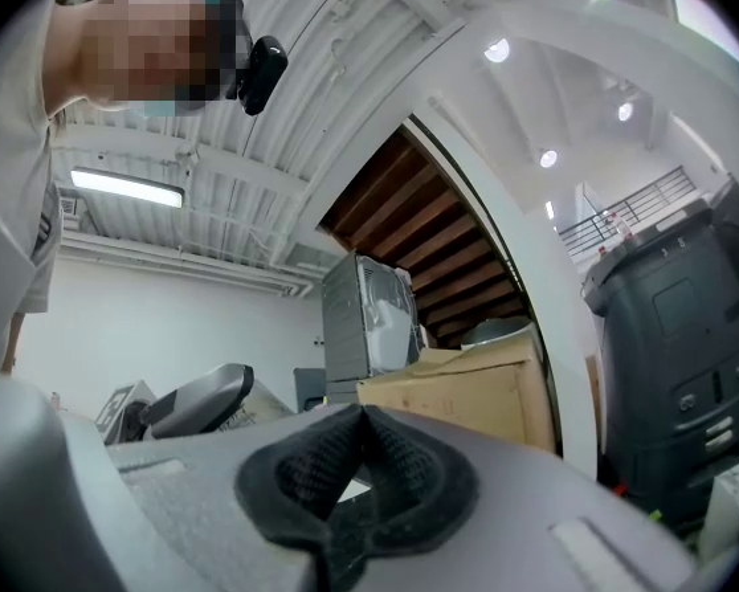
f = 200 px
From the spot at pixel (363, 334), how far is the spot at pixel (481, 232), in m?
That's roughly 1.421 m.

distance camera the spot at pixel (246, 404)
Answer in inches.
I'd estimate 4.3 in.

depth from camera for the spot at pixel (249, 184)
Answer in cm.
Roughly 164.7 cm.

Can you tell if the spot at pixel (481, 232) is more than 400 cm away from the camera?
No.

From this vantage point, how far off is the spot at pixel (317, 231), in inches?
I'd estimate 81.8 in.

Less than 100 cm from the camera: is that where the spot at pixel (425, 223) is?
No.

